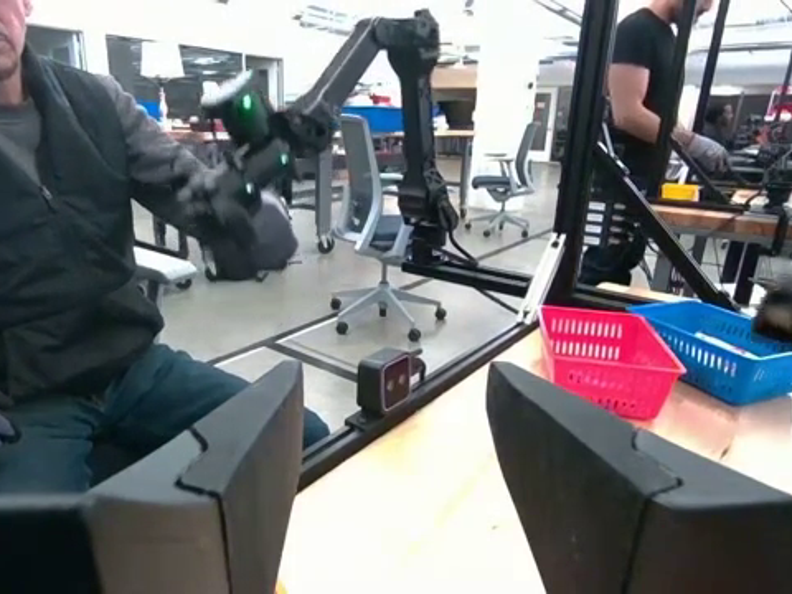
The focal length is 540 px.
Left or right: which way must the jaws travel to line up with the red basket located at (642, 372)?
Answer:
right
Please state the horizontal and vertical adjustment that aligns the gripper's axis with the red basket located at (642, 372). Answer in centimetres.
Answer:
right 24.9 centimetres, down 17.7 centimetres
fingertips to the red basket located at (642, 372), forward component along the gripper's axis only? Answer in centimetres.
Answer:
32.6 centimetres
